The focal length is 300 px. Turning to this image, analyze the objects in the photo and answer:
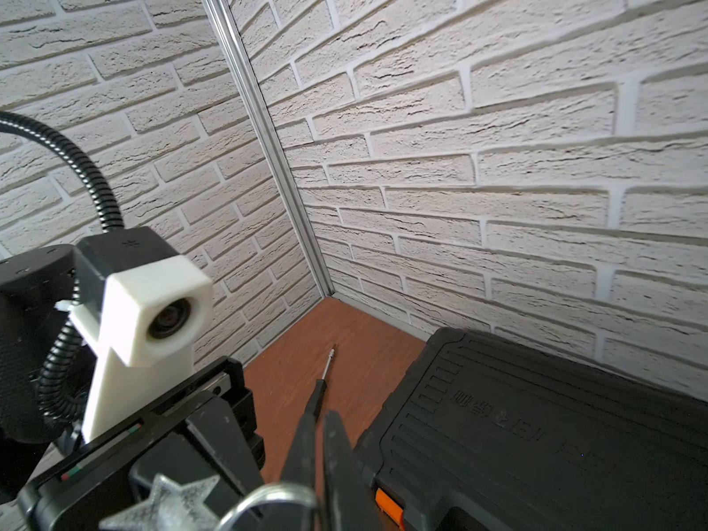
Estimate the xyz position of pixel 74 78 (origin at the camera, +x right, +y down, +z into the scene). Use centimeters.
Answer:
(-48.2, -30.1, 45.6)

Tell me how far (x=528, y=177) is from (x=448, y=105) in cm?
12.3

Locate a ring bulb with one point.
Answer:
(273,498)

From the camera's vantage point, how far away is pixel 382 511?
0.383 metres

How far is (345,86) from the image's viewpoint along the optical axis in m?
0.482

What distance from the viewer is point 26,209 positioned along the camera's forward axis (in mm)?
436

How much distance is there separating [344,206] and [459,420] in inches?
16.80

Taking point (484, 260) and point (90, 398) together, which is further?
point (484, 260)

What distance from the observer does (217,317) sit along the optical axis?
699 mm

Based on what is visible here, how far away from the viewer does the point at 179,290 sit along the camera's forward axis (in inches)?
3.91

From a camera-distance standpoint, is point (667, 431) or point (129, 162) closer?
point (667, 431)

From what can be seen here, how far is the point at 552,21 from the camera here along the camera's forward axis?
28.3 cm

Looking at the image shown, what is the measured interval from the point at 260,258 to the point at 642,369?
0.695 metres

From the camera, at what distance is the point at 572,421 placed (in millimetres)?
377

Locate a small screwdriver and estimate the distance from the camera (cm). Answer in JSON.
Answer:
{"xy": [324, 372], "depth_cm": 63.2}

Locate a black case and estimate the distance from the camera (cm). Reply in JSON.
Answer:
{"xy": [555, 437], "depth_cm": 36.8}

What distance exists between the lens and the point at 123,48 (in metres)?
0.496

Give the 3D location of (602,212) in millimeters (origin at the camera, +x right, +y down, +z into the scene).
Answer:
(251, -51, 336)

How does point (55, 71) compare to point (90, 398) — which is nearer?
point (90, 398)

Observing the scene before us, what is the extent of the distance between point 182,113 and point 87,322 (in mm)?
621
